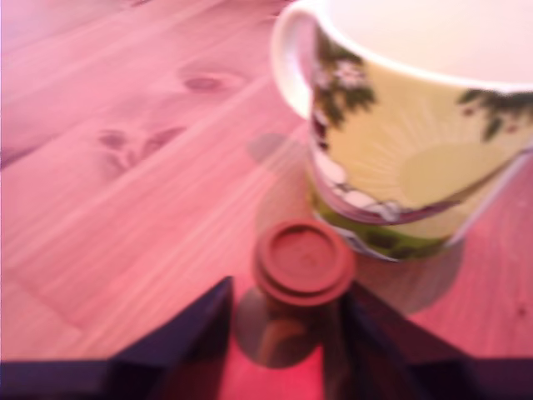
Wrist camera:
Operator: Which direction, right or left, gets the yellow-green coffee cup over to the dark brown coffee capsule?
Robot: Left
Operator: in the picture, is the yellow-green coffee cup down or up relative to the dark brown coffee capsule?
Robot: Up
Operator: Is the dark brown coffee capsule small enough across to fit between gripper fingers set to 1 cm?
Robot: No
